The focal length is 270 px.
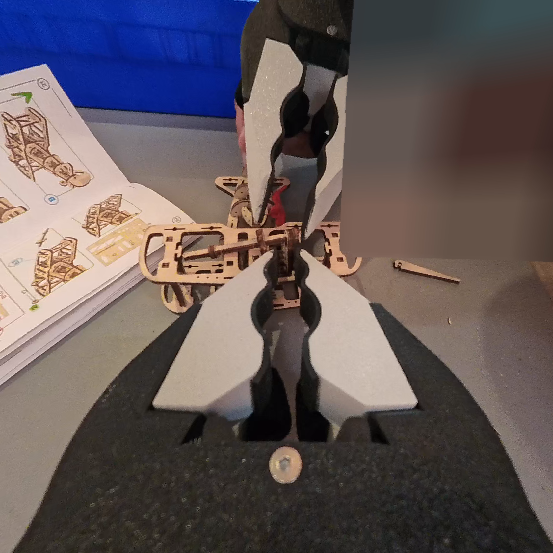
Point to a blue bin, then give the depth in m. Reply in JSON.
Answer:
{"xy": [111, 33], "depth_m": 0.246}

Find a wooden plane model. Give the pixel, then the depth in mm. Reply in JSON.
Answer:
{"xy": [179, 248], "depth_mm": 156}

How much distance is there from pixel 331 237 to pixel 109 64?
0.288 metres

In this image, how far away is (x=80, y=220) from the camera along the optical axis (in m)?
0.206

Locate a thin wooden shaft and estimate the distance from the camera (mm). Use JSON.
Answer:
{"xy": [227, 248], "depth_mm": 150}

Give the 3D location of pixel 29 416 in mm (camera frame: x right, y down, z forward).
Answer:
(-131, 74, 147)

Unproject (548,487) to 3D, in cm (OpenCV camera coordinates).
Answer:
(15.0, 11.6, 13.6)

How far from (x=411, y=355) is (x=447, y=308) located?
150 millimetres

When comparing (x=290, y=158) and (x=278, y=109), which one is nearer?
(x=278, y=109)

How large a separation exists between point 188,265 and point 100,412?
0.335 ft

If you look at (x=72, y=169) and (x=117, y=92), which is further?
(x=117, y=92)

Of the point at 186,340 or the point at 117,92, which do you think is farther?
the point at 117,92

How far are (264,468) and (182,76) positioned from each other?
0.342 m

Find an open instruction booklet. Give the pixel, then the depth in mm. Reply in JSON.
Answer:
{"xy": [42, 203], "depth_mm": 210}

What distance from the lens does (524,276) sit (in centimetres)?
21.3

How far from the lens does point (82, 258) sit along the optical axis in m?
0.182

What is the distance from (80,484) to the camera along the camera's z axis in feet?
0.170

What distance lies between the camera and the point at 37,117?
7.88 inches

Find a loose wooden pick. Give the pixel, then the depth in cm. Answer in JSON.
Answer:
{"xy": [425, 270], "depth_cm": 20.6}

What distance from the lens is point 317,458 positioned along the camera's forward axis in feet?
0.164

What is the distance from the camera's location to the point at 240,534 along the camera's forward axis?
1.63 inches

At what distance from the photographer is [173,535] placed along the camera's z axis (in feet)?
0.137
